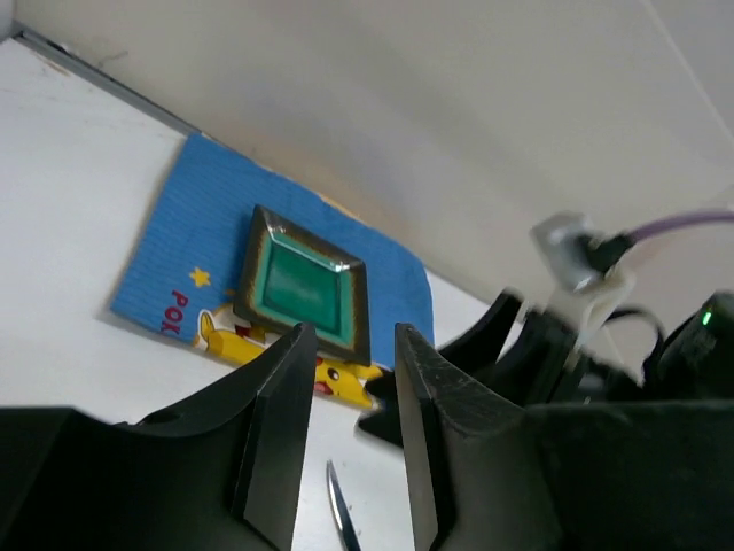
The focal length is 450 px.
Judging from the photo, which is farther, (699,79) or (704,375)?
(699,79)

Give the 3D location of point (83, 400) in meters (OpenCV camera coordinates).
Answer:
(-0.248, 0.102, 0.383)

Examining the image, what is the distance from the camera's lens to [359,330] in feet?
2.134

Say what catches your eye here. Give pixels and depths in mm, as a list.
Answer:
- square green plate (301, 290): 630 mm
- blue placemat (185, 219): 566 mm

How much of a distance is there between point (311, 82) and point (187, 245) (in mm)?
315

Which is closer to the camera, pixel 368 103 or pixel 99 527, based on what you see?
pixel 99 527

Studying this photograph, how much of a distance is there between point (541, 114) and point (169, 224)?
60.1 cm

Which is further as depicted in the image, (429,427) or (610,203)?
(610,203)

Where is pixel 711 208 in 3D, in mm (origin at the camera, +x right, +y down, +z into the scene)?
(706, -153, 918)

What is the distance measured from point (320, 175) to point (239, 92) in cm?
18.7

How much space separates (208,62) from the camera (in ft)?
2.111

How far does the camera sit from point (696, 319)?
22.7 centimetres

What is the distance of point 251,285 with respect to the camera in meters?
0.566

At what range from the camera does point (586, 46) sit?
2.183ft

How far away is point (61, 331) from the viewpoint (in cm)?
40.4

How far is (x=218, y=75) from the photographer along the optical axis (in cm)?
65.6

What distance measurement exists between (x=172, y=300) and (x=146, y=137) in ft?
0.905

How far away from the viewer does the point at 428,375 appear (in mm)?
95
